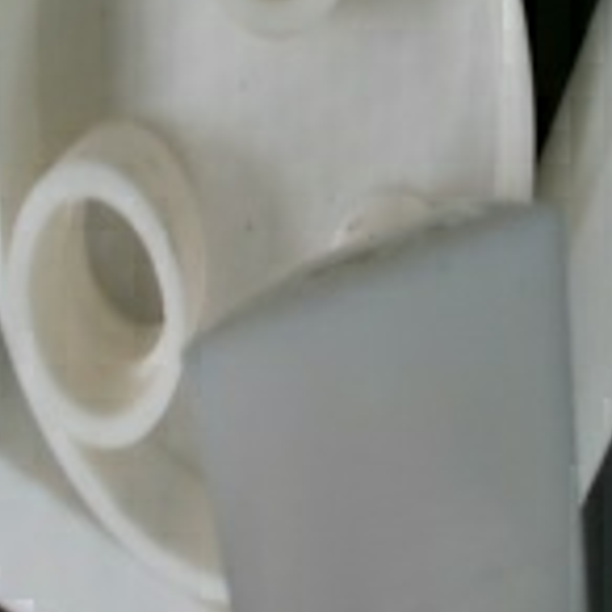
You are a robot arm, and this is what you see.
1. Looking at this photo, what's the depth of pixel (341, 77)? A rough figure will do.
Estimated at 0.14 m.
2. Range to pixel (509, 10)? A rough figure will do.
Approximately 0.11 m.
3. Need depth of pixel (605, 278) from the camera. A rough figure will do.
The camera is 0.12 m from pixel (605, 278).
